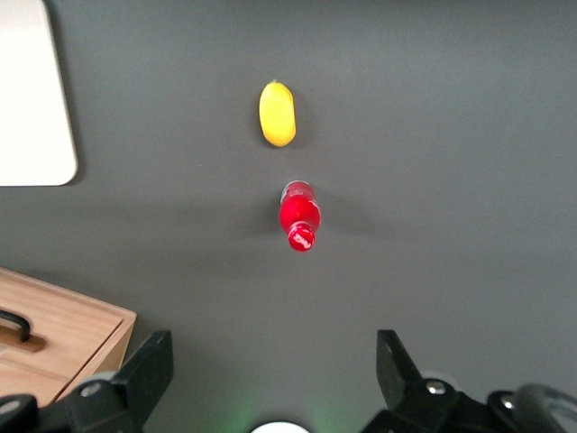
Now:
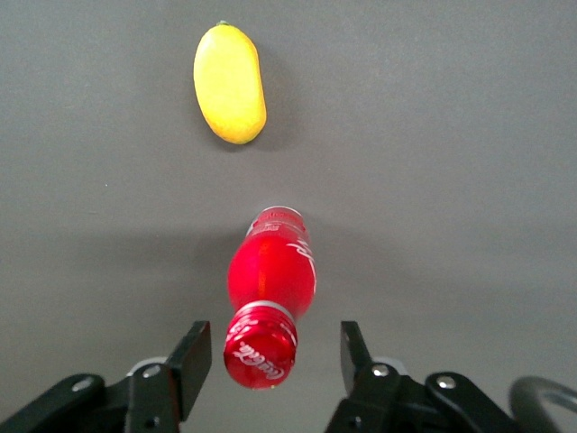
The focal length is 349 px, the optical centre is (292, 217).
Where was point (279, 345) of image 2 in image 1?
[309, 235]
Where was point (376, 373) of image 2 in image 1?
on the gripper
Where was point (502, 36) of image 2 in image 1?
[431, 91]
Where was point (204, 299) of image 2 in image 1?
[252, 234]
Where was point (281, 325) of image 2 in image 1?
[308, 230]
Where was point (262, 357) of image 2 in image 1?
[303, 239]
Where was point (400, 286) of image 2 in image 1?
[366, 231]
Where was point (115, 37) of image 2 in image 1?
[211, 82]
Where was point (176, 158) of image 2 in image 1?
[241, 152]
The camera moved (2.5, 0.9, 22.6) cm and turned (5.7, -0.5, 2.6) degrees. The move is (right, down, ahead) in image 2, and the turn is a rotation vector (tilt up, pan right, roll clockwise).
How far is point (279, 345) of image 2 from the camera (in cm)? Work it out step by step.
Same point in image 1: (309, 235)
Lens distortion: small
Corrected for the turn = (309, 235) rotated by (-5.7, 0.5, -2.6) degrees = (314, 269)
Shift in y = 269 − 345 = -76 px
Pixels from centre = 269 − 217 = 52 px
Depth = (focal length × move down − pixels from centre × move ahead) ÷ shift = (349 × 0.9 − 52 × 22.6) ÷ (-76) = (314.1 − 1175.2) ÷ (-76) = -861.1 ÷ (-76) = 11.3 cm
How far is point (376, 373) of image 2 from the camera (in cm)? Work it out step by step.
Same point in image 1: it moves with the camera, so can't triangulate
Depth by eye ≈ 10.2 cm
